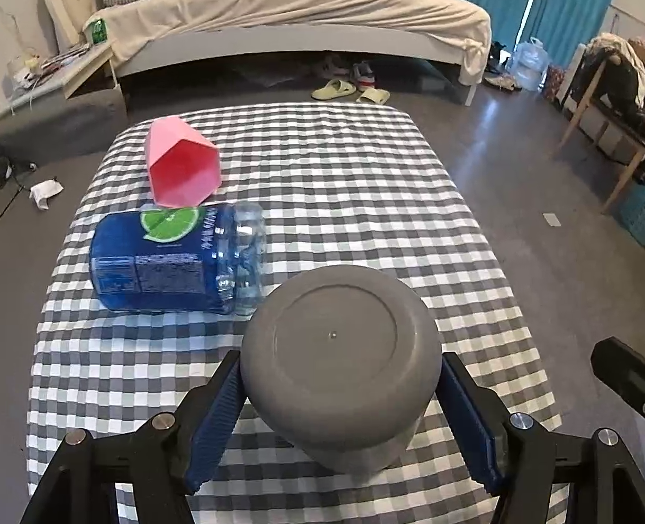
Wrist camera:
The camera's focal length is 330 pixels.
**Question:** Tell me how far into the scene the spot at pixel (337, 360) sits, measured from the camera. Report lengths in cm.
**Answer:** roughly 9.1 cm

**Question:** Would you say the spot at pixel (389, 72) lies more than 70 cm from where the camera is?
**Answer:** yes

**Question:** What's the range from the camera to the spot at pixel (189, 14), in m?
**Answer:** roughly 1.029 m

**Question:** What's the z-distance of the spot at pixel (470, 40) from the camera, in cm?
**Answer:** roughly 123.1 cm

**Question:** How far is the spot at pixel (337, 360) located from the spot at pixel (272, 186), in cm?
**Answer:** roughly 23.2 cm

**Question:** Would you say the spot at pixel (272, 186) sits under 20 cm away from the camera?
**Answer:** no

